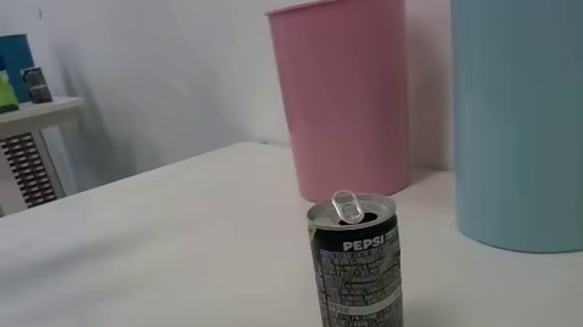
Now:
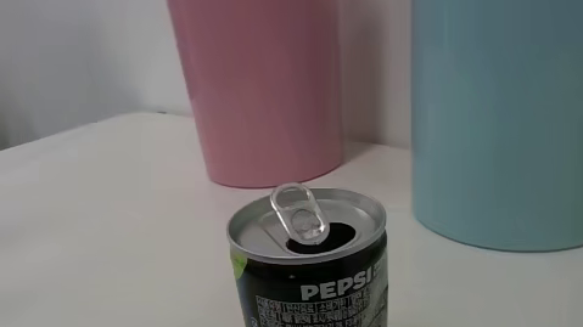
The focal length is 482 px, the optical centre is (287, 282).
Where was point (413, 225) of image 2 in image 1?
[454, 233]
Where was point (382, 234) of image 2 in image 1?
[392, 216]
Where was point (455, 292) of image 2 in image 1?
[474, 278]
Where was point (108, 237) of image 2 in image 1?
[224, 236]
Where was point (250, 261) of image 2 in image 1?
[317, 230]
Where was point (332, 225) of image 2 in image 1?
[366, 214]
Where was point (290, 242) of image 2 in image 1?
[340, 221]
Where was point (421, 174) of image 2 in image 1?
[460, 193]
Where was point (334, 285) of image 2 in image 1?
[361, 242]
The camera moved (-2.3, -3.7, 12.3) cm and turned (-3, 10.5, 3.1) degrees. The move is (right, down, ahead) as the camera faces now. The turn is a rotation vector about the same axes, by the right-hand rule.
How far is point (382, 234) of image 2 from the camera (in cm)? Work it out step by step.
Match in image 1: (392, 216)
Lens distortion: small
With the camera's turn undone = (392, 216) rotated by (3, -10.5, -3.1) degrees = (298, 189)
Shift in x = 298 - 382 = -84 px
Pixels from centre = 298 - 287 = 11 px
Depth = (focal length * move right - pixels from centre * move ahead) / shift = (482 * (-2.3) - 11 * 12.3) / (-84) = (-1108.6 - 135.3) / (-84) = -1243.9 / (-84) = 14.8 cm
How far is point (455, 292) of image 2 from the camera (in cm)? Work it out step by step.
Match in image 1: (474, 278)
Lens distortion: small
With the camera's turn undone = (474, 278) rotated by (3, -10.5, -3.1) degrees = (377, 246)
Shift in x = 377 - 455 = -78 px
Pixels from centre = 377 - 287 = 90 px
Depth = (focal length * move right - pixels from centre * move ahead) / shift = (482 * (-2.3) - 90 * 12.3) / (-78) = (-1108.6 - 1107) / (-78) = -2215.6 / (-78) = 28.4 cm
